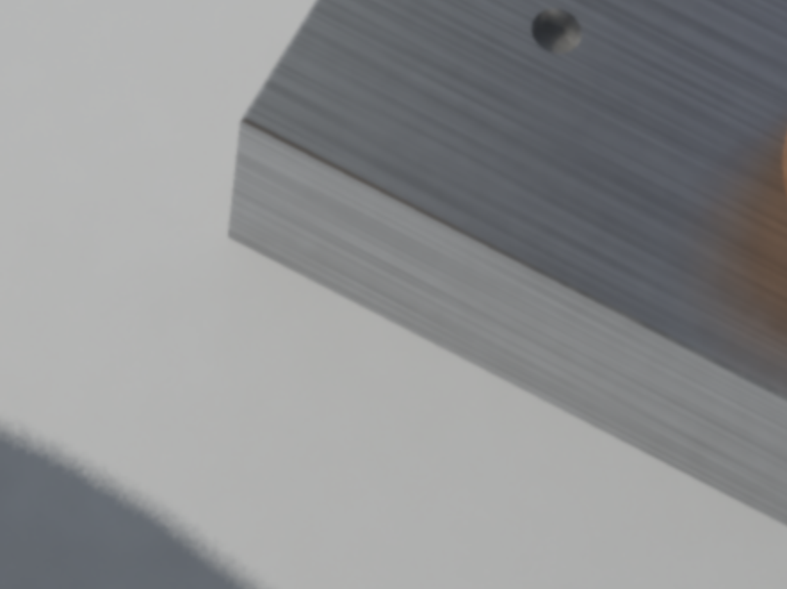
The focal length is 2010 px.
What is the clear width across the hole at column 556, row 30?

0.007m

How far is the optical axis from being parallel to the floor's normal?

24°

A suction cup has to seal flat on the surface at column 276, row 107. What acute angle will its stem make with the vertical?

0°

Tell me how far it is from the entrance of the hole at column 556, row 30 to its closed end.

0.006m

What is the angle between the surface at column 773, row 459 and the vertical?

0°

